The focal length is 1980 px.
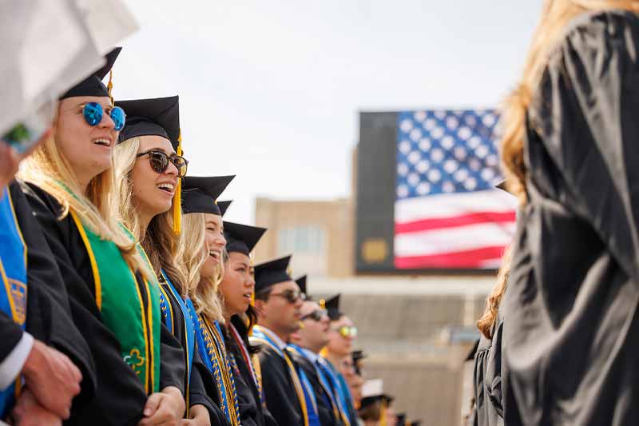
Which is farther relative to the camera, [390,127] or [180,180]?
[390,127]

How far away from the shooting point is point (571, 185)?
387cm

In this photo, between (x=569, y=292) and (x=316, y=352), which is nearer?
(x=569, y=292)

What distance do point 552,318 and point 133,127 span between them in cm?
454

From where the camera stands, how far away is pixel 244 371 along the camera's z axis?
10453mm

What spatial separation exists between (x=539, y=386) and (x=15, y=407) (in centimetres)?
133

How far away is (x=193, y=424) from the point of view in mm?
6812

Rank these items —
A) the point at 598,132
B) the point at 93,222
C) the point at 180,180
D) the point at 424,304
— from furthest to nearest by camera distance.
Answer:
the point at 424,304, the point at 180,180, the point at 93,222, the point at 598,132

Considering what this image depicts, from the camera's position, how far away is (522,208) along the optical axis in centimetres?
424

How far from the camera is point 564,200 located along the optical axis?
12.9 ft

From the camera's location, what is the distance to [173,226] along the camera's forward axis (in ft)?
27.5

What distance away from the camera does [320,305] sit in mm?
20109

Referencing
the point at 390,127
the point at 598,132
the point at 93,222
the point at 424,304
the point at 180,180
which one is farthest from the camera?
the point at 424,304

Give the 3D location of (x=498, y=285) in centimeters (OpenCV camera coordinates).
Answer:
(72, 29, 799)

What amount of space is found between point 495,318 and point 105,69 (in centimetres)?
197

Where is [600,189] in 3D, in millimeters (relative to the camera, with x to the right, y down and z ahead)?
(542, -46, 3822)

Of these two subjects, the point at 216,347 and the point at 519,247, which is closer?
the point at 519,247

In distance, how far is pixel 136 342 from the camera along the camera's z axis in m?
5.99

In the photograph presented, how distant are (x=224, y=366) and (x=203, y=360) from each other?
478mm

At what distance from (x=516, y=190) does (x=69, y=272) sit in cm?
166

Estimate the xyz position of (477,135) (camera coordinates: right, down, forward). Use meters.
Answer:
(3.43, -1.68, 43.03)

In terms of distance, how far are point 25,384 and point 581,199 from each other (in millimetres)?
1527

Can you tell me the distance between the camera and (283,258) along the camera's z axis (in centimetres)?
1499
